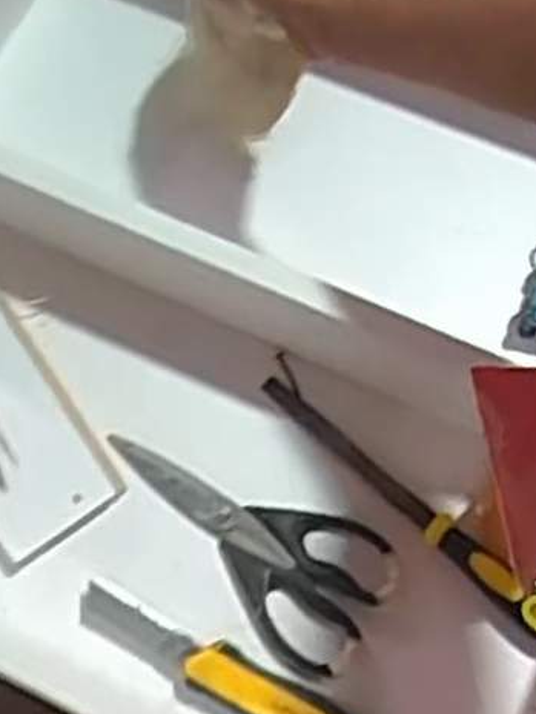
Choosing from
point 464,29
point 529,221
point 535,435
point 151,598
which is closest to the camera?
point 464,29

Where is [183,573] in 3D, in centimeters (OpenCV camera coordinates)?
(-5.6, 14.0, 78.1)

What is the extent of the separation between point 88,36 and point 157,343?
263 millimetres

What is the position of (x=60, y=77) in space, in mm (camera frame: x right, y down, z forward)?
(-166, -222, 882)

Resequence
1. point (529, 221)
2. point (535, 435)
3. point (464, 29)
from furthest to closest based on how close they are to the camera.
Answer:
point (529, 221), point (535, 435), point (464, 29)

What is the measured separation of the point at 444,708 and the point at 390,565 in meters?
0.090

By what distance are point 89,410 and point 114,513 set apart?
7.8 centimetres

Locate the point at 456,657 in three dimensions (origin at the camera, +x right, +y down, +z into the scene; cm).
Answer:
(12.0, 18.8, 76.2)

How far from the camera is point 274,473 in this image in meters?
0.800

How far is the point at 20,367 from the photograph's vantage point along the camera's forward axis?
82.2 cm

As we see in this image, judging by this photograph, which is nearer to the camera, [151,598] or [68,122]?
[151,598]

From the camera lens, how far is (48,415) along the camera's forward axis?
2.654ft

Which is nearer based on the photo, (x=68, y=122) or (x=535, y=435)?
(x=535, y=435)

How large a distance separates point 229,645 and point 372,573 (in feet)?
0.339

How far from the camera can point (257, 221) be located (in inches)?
33.49

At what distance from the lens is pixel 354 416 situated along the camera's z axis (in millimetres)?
819

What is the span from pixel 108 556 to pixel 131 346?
5.83 inches

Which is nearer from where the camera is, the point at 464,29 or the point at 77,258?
the point at 464,29

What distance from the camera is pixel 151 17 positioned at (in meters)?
0.907

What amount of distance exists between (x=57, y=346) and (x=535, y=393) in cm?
37.0

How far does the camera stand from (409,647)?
2.506ft

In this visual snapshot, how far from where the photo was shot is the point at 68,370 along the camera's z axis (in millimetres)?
829

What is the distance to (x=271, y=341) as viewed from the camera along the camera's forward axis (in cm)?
81.8
